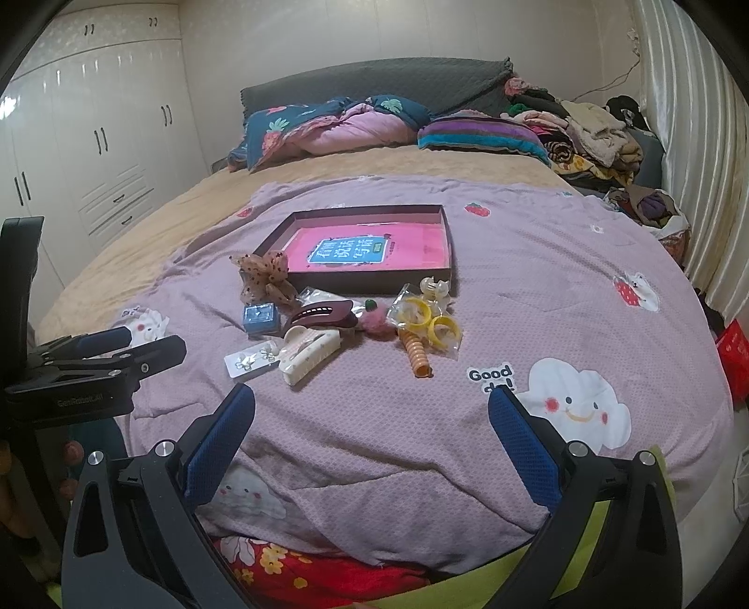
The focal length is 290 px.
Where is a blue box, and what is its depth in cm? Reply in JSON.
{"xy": [261, 318], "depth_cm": 33.3}
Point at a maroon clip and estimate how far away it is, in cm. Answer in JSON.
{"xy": [331, 314], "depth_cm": 30.5}
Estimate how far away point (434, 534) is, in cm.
18.6
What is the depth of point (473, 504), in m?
0.187
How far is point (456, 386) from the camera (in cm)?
25.3
